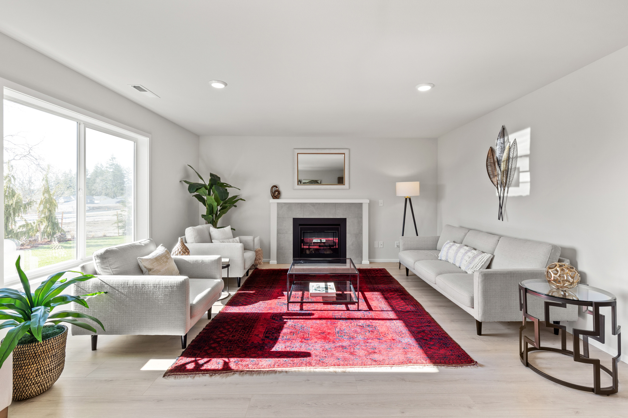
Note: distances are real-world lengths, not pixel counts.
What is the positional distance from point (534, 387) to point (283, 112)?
3.63 metres

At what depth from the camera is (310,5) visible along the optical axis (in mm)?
1801

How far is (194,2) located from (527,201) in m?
3.47

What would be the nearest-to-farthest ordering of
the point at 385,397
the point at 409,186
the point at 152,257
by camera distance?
1. the point at 385,397
2. the point at 152,257
3. the point at 409,186

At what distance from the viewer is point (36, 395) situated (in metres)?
1.89

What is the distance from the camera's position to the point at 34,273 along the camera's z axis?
8.47 ft

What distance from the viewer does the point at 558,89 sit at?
295 cm

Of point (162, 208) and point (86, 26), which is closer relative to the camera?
point (86, 26)

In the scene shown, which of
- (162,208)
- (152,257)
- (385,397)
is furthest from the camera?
(162,208)

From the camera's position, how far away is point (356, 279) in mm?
4488

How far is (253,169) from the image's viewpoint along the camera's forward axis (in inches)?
229

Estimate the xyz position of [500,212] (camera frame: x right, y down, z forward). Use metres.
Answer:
(2.22, 0.04, 3.83)

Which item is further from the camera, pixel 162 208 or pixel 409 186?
pixel 409 186

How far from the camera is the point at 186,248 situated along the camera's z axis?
386 centimetres

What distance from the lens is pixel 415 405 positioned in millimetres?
1813

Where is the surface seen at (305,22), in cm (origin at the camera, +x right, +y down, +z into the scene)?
(-5, -115, 198)

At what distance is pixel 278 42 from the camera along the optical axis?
225cm

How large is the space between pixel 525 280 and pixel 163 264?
9.82 feet

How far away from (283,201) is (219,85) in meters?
2.86

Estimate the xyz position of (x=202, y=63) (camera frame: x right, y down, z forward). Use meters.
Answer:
(-0.91, -1.18, 2.62)

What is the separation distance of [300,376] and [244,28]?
90.4 inches

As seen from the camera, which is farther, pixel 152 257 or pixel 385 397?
pixel 152 257

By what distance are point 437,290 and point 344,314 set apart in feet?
3.65
